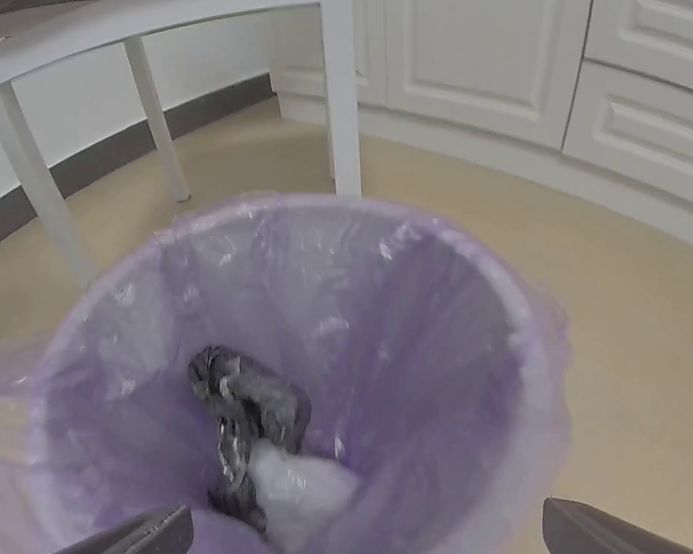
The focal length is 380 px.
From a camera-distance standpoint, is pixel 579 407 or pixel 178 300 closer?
pixel 178 300

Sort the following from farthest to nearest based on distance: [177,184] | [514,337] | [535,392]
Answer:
[177,184] → [514,337] → [535,392]

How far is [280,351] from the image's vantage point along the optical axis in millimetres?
253

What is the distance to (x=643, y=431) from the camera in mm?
323

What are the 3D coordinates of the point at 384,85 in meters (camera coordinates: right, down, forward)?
(0.083, -0.434, 0.823)

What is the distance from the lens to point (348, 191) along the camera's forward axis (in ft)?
1.263

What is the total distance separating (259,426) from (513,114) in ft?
2.365

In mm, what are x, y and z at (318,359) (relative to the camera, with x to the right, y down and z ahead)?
(-19, 54, 249)

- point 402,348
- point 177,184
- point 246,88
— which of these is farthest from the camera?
point 246,88

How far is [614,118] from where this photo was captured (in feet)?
1.808

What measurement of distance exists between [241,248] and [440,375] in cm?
13.9

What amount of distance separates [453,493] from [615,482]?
320 mm

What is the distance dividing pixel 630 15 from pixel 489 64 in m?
0.266

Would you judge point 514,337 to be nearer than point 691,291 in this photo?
Yes

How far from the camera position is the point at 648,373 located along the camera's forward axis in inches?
14.81

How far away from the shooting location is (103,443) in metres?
0.158

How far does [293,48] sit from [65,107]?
0.597 m

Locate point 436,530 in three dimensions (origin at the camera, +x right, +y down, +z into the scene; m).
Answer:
(0.027, 0.075, 0.097)

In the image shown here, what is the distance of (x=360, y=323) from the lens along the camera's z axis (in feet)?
0.756

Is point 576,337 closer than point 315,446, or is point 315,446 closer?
point 315,446

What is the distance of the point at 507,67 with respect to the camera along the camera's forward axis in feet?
2.068

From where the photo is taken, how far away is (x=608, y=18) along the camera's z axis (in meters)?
0.463

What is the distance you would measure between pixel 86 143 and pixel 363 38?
0.745 meters
